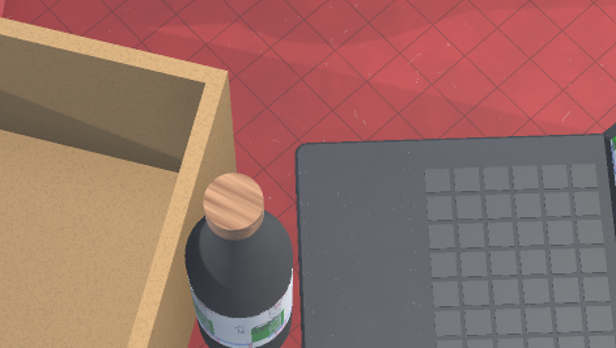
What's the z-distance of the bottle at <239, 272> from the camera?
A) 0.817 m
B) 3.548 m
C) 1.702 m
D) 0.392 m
A) 0.817 m
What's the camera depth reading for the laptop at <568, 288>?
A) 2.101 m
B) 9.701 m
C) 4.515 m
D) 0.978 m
D) 0.978 m
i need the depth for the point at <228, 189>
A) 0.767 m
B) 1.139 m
A) 0.767 m
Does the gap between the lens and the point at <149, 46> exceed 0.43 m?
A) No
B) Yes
B) Yes
